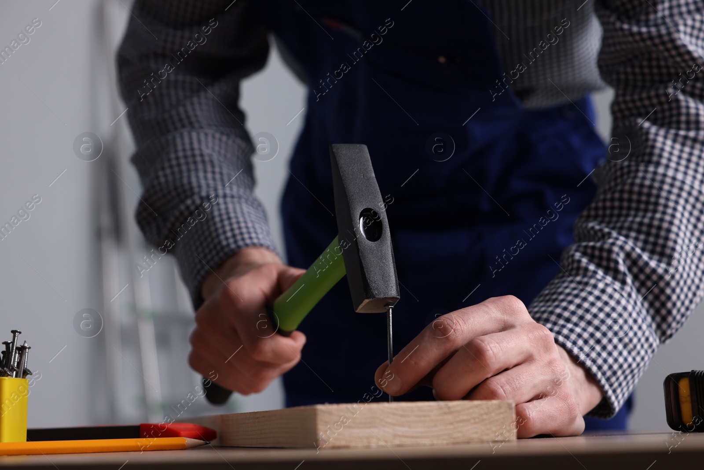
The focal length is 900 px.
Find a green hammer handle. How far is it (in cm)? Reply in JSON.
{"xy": [295, 303], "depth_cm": 69.5}
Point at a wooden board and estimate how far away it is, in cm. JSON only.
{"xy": [368, 426], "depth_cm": 45.4}
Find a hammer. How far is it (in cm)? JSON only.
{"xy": [344, 256], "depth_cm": 57.2}
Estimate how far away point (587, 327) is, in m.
0.636
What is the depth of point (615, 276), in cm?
66.6
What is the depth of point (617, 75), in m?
0.772
